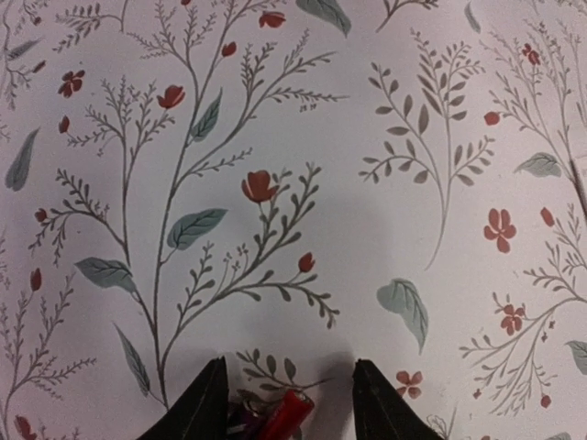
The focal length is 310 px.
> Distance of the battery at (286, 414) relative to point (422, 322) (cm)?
5.6 centimetres
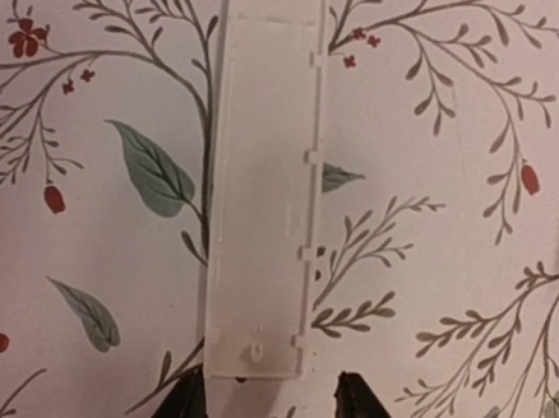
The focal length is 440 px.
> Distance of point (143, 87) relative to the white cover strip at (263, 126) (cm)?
3.5 centimetres
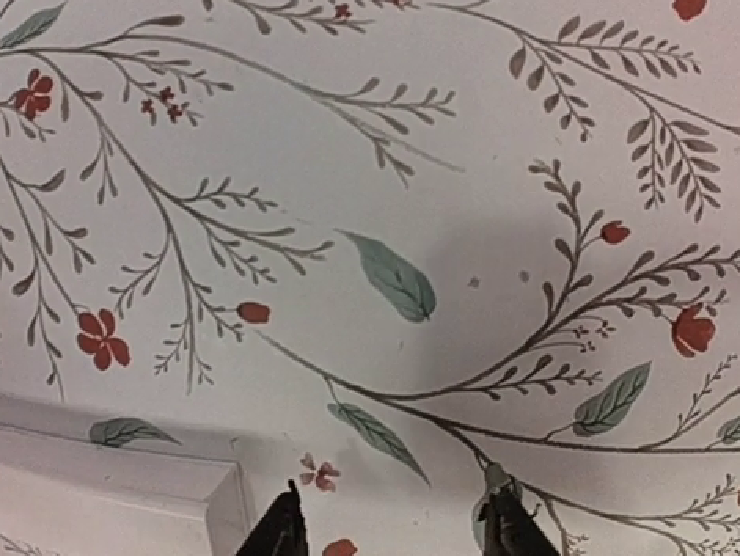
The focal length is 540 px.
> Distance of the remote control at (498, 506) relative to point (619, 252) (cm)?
6.3 centimetres
